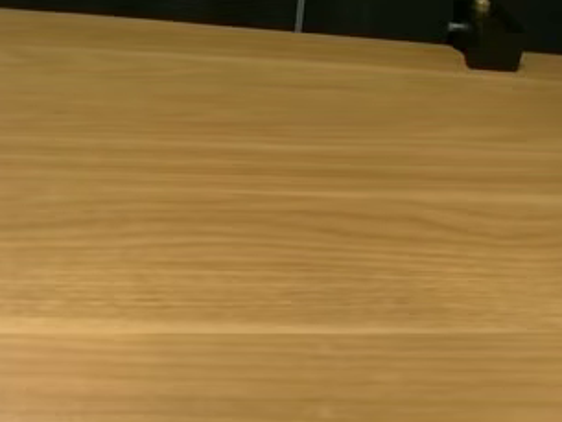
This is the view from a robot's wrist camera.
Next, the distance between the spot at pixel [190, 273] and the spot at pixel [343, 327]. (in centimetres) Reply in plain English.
Going straight from the spot at pixel [190, 273] to the spot at pixel [343, 327] covers 7.6 centimetres.

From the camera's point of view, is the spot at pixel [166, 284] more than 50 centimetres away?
Nope

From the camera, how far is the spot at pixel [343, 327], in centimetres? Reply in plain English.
From where the picture was taken, the spot at pixel [343, 327] is about 32.8 centimetres away.

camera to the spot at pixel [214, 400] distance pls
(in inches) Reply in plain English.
Measured from the camera, the spot at pixel [214, 400] is 11.2 inches away.

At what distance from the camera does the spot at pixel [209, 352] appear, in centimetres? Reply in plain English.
Relative to the camera, the spot at pixel [209, 352] sits at a depth of 30.6 centimetres.

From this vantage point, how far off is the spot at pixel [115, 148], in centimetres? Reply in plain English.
From the viewpoint of this photo, the spot at pixel [115, 148] is 42.7 centimetres away.

